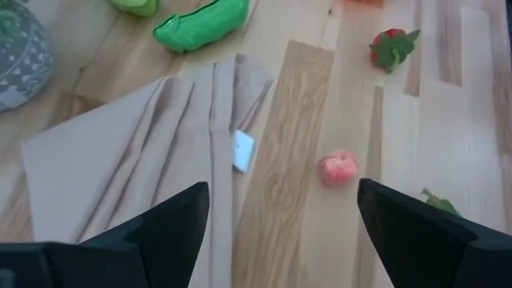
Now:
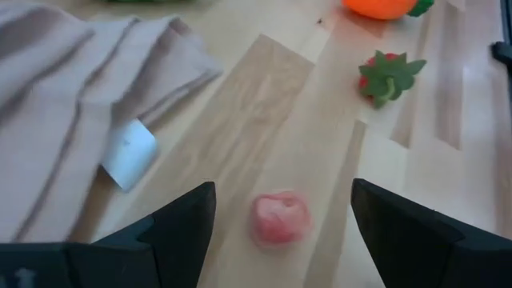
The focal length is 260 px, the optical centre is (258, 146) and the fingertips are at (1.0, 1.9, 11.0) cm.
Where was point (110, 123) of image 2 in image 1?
[229, 138]
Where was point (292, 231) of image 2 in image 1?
[348, 173]
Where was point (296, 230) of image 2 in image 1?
[351, 171]
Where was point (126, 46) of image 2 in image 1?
[217, 86]
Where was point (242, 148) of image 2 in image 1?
[302, 129]
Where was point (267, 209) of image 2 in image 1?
[331, 164]
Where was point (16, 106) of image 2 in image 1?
[175, 141]
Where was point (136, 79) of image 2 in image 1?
[232, 107]
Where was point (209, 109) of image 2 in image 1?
[274, 108]
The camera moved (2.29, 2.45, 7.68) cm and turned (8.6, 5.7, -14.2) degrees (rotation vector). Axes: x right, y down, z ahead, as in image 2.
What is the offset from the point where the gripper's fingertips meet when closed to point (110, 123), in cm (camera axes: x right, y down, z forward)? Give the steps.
Same point in image 1: (229, 138)
Lens distortion: small
With the camera's turn undone = (229, 138) rotated by (-8.6, -5.7, 14.2) degrees = (201, 167)
Parallax in x = 201 - 110 = 91 px
Pixels from centre = 201 - 258 = -57 px
Depth = (focal length * move right - pixels from centre * move ahead) / parallax = (260 * 2.29 - (-57) * 7.68) / 91 = (595.4 - (-437.76)) / 91 = 1033.16 / 91 = 11.4 cm
Right of the camera = (x - centre x) * depth / focal length = (110 - 258) * 11.4 / 260 = -6.5 cm
Down from the camera = (y - centre y) * depth / focal length = (123 - 146) * 11.4 / 260 = -1.0 cm
Offset = (right, down, depth) - fingertips = (-6.5, -1.0, 11.4) - (1.0, 1.9, 11.0) = (-7.5, -2.9, 0.4) cm
Between the fingers? no
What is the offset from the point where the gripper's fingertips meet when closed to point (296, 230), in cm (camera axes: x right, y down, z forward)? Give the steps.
Same point in image 1: (351, 171)
Lens distortion: small, but there's too little parallax to triangulate reliably
Depth by eye ≈ 11.5 cm
Right of the camera = (x - centre x) * depth / focal length = (296 - 258) * 11.5 / 260 = 1.7 cm
Down from the camera = (y - centre y) * depth / focal length = (230 - 146) * 11.5 / 260 = 3.7 cm
Offset = (right, down, depth) - fingertips = (1.7, 3.7, 11.5) - (1.0, 1.9, 11.0) = (0.7, 1.8, 0.5) cm
Between the fingers? no
